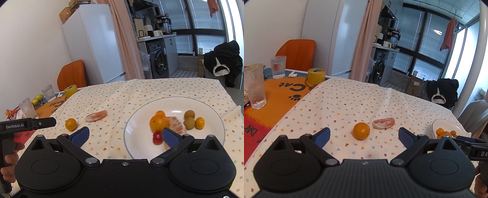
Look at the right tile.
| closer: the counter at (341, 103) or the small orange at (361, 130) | small orange |
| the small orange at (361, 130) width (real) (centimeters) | 3.9 |
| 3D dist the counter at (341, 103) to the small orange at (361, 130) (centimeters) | 14.8 |
